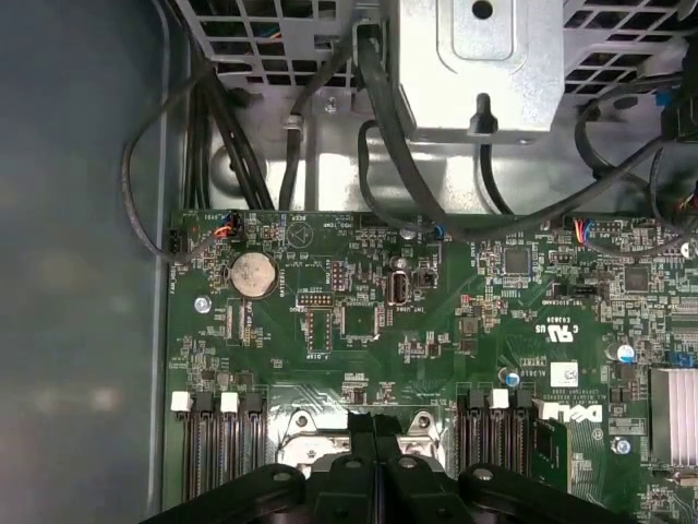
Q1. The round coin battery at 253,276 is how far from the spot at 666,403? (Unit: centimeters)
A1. 19.7 centimeters.

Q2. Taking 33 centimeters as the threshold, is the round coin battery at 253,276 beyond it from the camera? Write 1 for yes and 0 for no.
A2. 0

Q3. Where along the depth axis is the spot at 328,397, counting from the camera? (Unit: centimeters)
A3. 20.0 centimeters.

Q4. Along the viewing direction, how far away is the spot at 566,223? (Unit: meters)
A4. 0.196 meters.

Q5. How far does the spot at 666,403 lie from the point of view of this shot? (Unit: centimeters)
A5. 19.4 centimeters.

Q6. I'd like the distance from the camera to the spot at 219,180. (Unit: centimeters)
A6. 21.9 centimeters.

